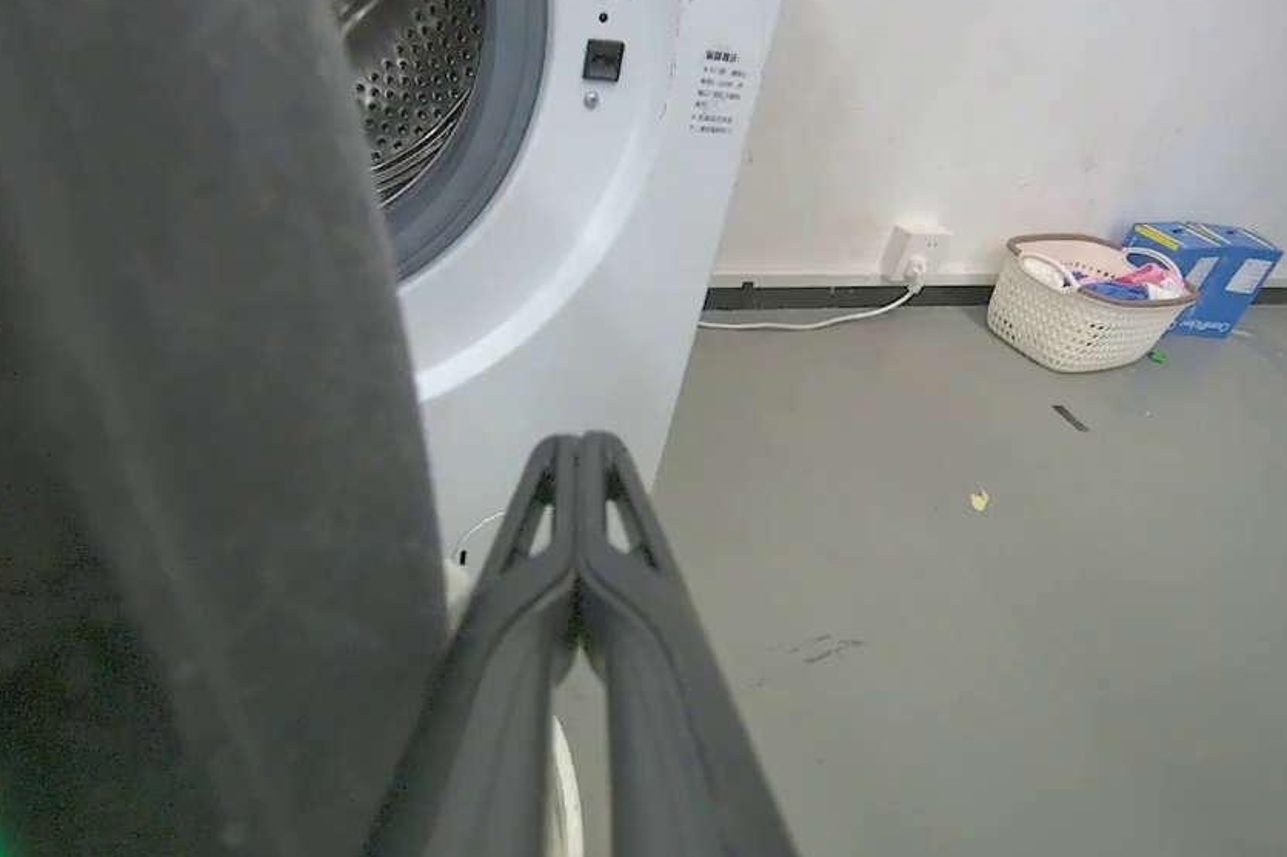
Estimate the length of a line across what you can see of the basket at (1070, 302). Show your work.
Actual size: about 28.0 cm
Endpoints: (995, 287), (1170, 324)
Size in pixels = sqrt((1170 - 995)^2 + (324 - 287)^2) = 179 px
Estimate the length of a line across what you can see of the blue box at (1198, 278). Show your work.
Actual size: about 20.1 cm
Endpoints: (1193, 332), (1205, 224)
Size in pixels = sqrt((1205 - 1193)^2 + (332 - 224)^2) = 109 px
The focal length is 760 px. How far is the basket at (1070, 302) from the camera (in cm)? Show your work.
Depth = focal length * actual size / size in pixels = 760 * 28.0 / 179 = 118.9 cm
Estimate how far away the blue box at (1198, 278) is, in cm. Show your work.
Depth = focal length * actual size / size in pixels = 760 * 20.1 / 109 = 140.1 cm
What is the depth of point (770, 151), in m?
1.074
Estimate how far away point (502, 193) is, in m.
0.456
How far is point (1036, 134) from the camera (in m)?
1.173
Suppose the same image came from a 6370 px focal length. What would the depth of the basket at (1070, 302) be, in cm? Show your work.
Depth = focal length * actual size / size in pixels = 6370 * 28.0 / 179 = 996.4 cm
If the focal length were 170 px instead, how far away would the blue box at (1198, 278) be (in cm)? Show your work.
Depth = focal length * actual size / size in pixels = 170 * 20.1 / 109 = 31.3 cm
